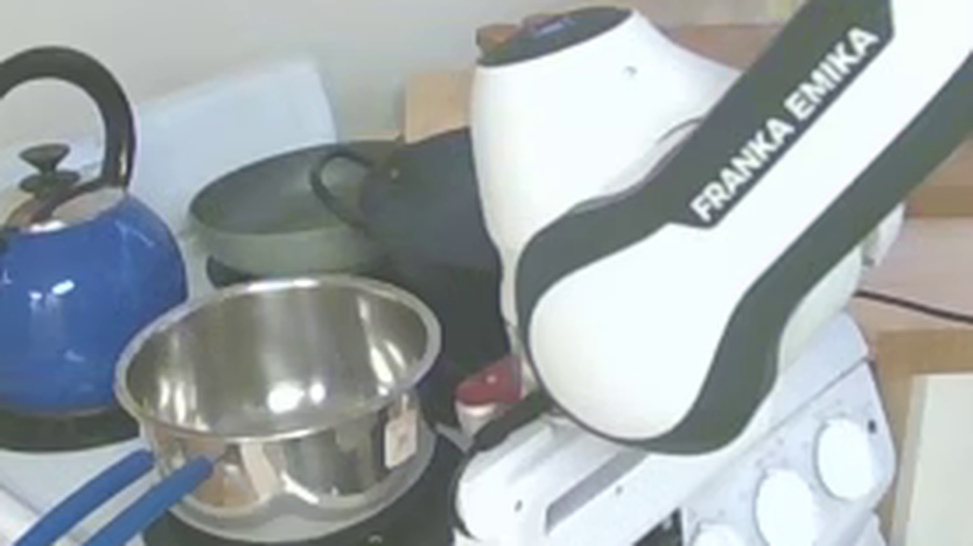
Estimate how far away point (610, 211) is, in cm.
46.6
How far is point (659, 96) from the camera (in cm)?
55.1
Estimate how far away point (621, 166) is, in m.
0.568
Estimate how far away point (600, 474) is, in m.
0.634
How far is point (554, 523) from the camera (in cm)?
61.6
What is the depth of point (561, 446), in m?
0.613
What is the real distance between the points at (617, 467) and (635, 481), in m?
0.013
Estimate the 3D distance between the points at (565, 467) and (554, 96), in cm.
17.1
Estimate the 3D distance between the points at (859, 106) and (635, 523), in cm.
31.0
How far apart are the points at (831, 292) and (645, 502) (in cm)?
19.5
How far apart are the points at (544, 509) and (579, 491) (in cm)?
2.3
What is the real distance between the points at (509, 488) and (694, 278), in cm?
18.4
